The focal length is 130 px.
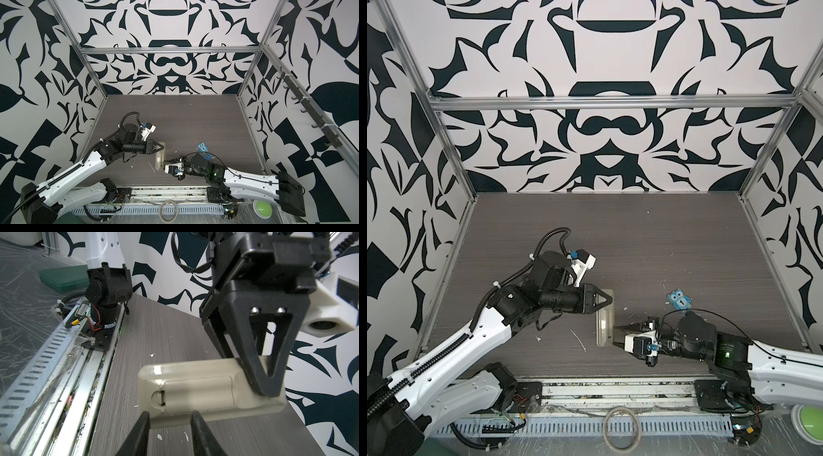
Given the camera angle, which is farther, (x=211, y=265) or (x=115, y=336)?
(x=115, y=336)

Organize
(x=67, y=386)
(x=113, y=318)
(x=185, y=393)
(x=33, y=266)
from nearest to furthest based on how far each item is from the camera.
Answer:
(x=185, y=393), (x=67, y=386), (x=113, y=318), (x=33, y=266)

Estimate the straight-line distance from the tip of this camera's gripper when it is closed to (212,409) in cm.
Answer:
3.4

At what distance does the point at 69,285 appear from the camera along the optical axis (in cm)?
37.5

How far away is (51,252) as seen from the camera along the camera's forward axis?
0.476m

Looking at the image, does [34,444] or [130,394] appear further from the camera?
[130,394]

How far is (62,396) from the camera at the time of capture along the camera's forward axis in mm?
219

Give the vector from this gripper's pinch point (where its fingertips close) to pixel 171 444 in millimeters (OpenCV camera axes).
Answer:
(1, 131, 150)

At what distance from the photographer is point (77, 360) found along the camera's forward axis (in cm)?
26.9

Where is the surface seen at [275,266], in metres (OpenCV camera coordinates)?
(0.070, -0.049, 0.084)

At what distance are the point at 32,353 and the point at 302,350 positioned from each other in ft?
2.987

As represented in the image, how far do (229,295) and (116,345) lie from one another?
0.313m

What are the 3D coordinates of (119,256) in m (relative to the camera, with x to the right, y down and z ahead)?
(-0.111, -0.180, 0.270)

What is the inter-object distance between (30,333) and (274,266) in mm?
402

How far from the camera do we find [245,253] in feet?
0.275

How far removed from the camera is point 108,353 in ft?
1.027

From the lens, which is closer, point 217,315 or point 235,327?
point 235,327

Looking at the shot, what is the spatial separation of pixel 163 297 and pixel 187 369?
62.6cm

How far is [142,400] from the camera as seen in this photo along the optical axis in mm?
98

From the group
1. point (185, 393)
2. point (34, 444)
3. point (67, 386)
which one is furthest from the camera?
point (67, 386)

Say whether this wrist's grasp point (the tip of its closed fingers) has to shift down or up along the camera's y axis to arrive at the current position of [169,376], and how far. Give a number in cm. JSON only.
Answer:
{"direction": "up", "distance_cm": 2.8}

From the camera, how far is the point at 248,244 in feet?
0.270

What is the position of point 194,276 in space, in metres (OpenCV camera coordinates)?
(0.111, -0.320, 0.622)

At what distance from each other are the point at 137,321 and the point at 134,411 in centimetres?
28.3

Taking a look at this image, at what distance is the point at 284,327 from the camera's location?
0.105m

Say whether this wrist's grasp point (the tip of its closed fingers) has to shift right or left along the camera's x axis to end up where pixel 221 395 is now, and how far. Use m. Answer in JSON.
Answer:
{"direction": "right", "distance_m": 0.042}

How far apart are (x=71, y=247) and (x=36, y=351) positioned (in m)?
0.476
